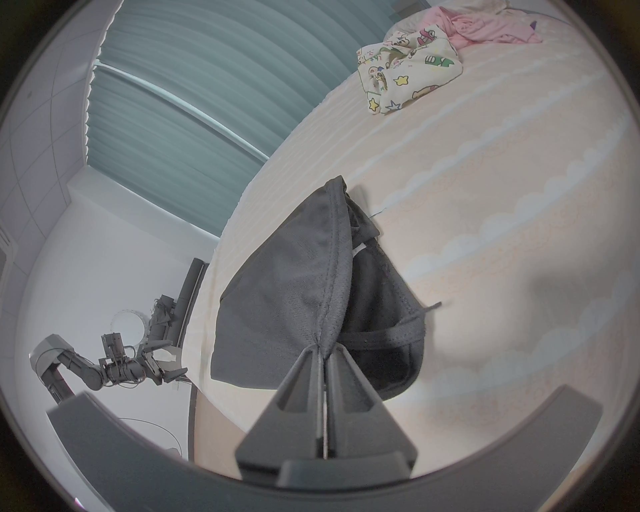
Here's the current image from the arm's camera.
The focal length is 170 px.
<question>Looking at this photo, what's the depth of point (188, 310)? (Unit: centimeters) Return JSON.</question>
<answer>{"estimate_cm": 178.4}</answer>
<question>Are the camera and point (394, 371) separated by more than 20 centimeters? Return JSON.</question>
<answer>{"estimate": false}</answer>
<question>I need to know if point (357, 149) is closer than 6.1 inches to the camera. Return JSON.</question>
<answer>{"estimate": false}</answer>
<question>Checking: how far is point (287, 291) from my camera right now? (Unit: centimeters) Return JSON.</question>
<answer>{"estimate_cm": 16.2}</answer>
